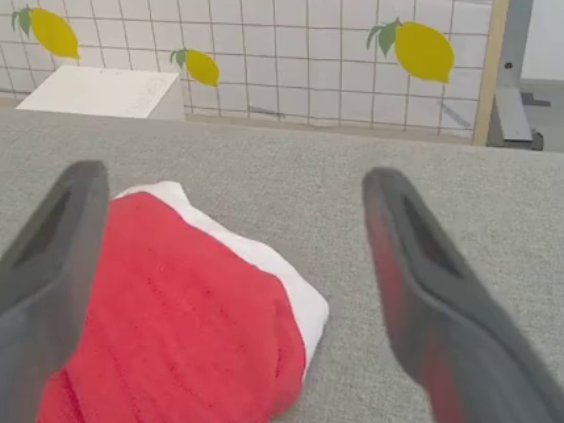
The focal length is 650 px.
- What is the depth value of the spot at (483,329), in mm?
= 81
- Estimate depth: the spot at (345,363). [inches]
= 12.0
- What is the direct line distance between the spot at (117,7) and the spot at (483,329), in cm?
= 97.2
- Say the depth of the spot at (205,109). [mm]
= 1033
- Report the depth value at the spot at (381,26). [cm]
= 89.3
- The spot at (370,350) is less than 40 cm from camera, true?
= yes
